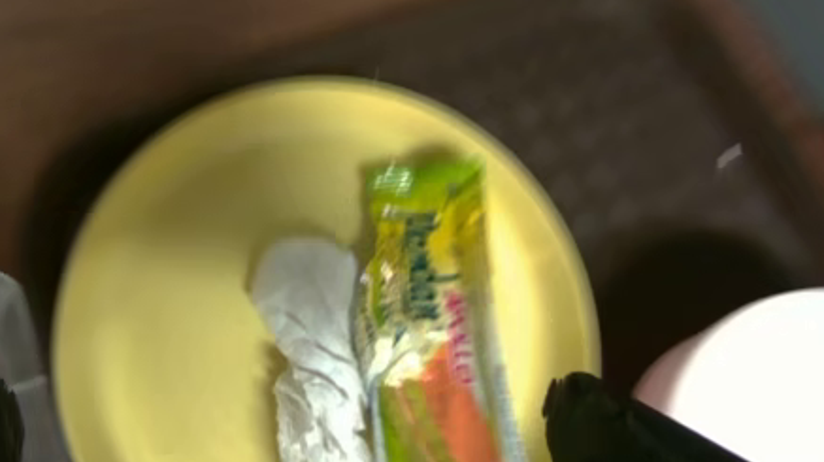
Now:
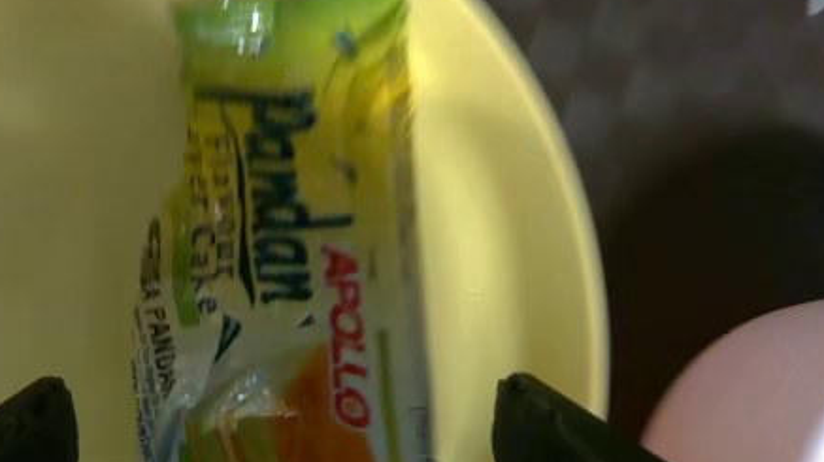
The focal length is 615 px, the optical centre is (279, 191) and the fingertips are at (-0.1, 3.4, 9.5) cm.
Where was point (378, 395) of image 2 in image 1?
[477, 367]
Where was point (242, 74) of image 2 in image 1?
[399, 205]
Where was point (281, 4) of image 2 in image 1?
[418, 170]
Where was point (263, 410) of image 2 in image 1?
[415, 375]
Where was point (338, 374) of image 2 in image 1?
[456, 356]
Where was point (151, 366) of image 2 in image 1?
[364, 347]
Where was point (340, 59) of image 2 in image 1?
[450, 196]
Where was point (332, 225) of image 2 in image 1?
[448, 279]
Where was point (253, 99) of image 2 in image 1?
[405, 217]
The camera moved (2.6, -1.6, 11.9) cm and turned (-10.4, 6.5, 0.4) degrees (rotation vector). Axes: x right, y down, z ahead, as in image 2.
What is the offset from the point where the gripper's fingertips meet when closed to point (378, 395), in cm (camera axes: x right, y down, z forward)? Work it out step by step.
In image 1: (477, 367)
Lens distortion: small
Without the rotation = (477, 367) rotated by (10.4, -6.5, -0.4) degrees = (398, 247)
Disparity in y = 247 - 395 = -148 px
Pixels from centre = 247 - 191 = 56 px
Depth = (focal length * move down - pixels from centre * move ahead) / disparity = (615 * (-1.6) - 56 * 11.9) / (-148) = (-984 - 666.4) / (-148) = -1650.4 / (-148) = 11.2 cm
Right of the camera = (x - centre x) * depth / focal length = (378 - 279) * 11.2 / 615 = 1.8 cm
Down from the camera = (y - centre y) * depth / focal length = (395 - 191) * 11.2 / 615 = 3.7 cm
Offset = (right, down, depth) - fingertips = (1.8, 3.7, 11.2) - (-0.1, 3.4, 9.5) = (1.9, 0.3, 1.7) cm
Between the fingers? maybe
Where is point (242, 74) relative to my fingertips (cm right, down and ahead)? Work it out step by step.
In image 1: (399, 205)
Lens distortion: small
Without the rotation = (399, 205) rotated by (10.4, -6.5, -0.4) degrees = (328, 92)
Disparity in x = 328 - 242 = 86 px
Pixels from centre = 328 - 279 = 49 px
Depth = (focal length * move right - pixels from centre * move ahead) / disparity = (615 * 2.6 - 49 * 11.9) / 86 = (1599 - 583.1) / 86 = 1015.9 / 86 = 11.8 cm
Right of the camera = (x - centre x) * depth / focal length = (242 - 279) * 11.8 / 615 = -0.7 cm
Down from the camera = (y - centre y) * depth / focal length = (74 - 191) * 11.8 / 615 = -2.2 cm
Offset = (right, down, depth) - fingertips = (-0.7, -2.2, 11.8) - (-0.1, 3.4, 9.5) = (-0.6, -5.6, 2.3) cm
Between the fingers? no
